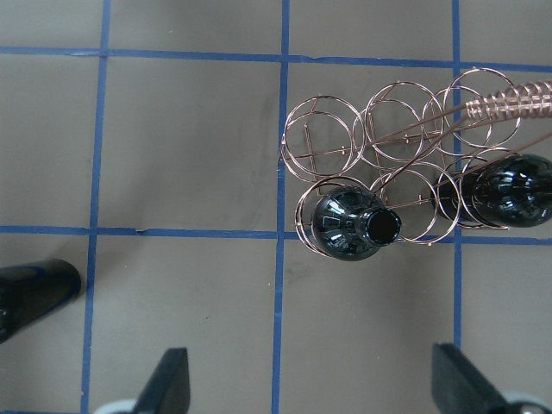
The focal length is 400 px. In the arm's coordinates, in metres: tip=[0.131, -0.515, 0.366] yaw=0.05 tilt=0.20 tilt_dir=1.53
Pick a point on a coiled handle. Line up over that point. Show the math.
Coiled handle: pixel (530, 99)
Where the gripper would land: (284, 280)
Error right in the picture ≈ 0.127 m
Error up in the picture ≈ 0.120 m
Picture right, in the arm's axes = (cos(yaw), sin(yaw)) = (cos(0.05), sin(0.05)) = (0.999, 0.050)
Picture up, in the arm's axes = (-sin(yaw), cos(yaw)) = (-0.050, 0.999)
Move = error right × picture right + error up × picture up = 0.127 × (0.999, 0.050) + 0.120 × (-0.050, 0.999) = (0.121, 0.126) m
New position = tip + move = (0.131, -0.515) + (0.121, 0.126) = (0.252, -0.389) m
Distance to move = √(0.121² + 0.126²) = 0.175 m
Lined up to begin with (within 0.02 m)? 0.175 ≥ 0.02, so no
